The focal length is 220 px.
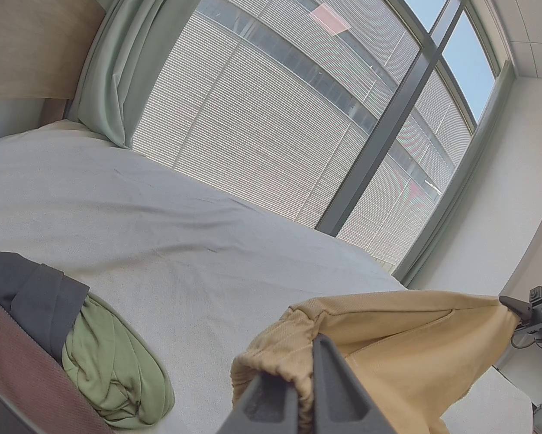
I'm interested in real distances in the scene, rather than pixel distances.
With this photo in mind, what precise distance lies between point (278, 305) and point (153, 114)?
1.028 meters

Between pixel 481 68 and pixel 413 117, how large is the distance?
1.174 m

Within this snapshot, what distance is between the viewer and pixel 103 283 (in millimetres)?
279

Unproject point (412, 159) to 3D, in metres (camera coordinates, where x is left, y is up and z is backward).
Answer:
(-1.114, 0.465, -1.531)

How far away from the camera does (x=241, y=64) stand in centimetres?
100.4

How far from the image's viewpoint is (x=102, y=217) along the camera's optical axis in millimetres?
401

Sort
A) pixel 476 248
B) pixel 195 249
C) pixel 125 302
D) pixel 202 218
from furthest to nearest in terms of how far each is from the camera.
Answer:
pixel 476 248, pixel 202 218, pixel 195 249, pixel 125 302

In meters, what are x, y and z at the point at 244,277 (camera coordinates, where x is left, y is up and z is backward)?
(0.063, -0.138, -0.505)

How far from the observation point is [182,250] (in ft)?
1.544

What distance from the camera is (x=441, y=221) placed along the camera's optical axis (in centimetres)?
167.6

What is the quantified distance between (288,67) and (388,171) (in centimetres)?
100.4

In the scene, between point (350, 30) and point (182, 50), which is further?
point (350, 30)

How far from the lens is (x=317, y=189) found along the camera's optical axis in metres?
1.450

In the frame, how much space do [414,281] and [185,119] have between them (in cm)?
221.6

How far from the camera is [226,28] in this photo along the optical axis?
90.4cm

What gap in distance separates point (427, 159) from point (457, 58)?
955 millimetres

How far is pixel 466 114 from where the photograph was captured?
1526 mm

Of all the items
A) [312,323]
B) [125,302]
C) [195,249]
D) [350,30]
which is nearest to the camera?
[312,323]

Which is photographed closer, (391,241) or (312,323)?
(312,323)

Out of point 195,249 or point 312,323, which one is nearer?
point 312,323

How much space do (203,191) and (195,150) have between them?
0.313 meters

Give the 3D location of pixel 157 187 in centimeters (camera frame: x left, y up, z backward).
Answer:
(37.1, 9.6, -69.4)

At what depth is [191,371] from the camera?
24.0 centimetres
